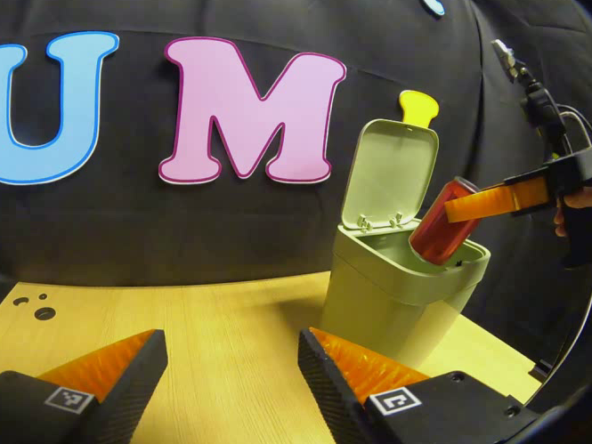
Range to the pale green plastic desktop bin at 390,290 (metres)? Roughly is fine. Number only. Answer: 0.32
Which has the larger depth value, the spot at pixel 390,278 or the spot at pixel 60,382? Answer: spot at pixel 390,278
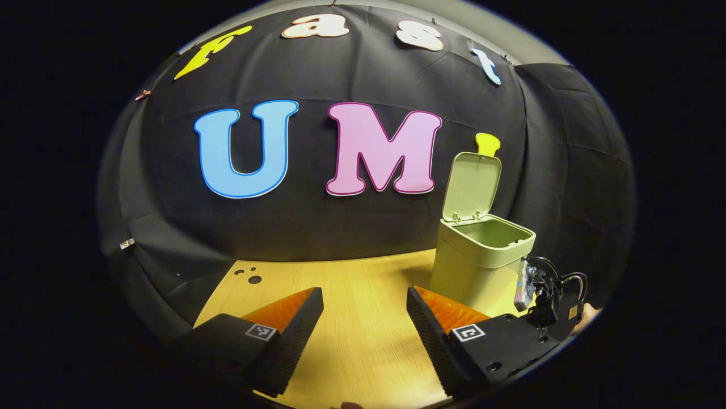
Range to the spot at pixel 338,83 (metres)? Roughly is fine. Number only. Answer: 0.39
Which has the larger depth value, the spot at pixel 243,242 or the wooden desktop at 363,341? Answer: spot at pixel 243,242
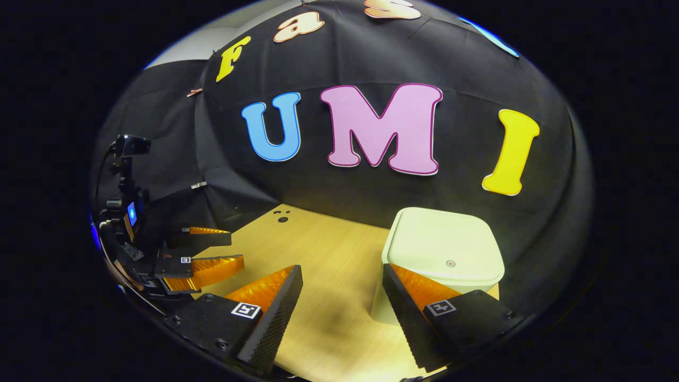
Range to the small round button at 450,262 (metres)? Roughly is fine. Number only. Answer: 0.19
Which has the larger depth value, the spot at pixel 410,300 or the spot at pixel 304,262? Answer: spot at pixel 304,262
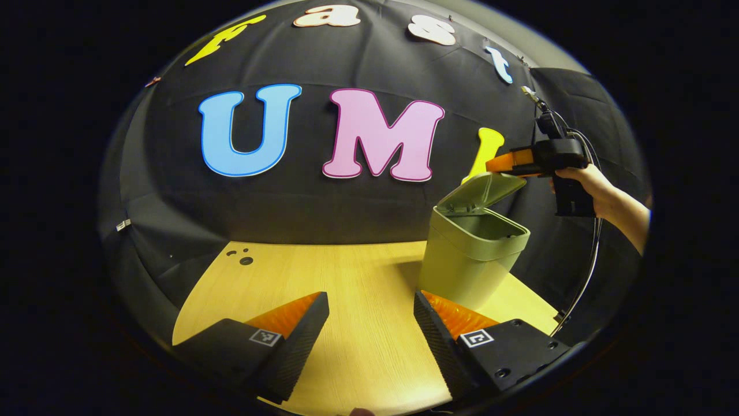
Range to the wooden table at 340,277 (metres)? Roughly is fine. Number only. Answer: 0.52
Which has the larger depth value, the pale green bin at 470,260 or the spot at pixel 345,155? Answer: spot at pixel 345,155
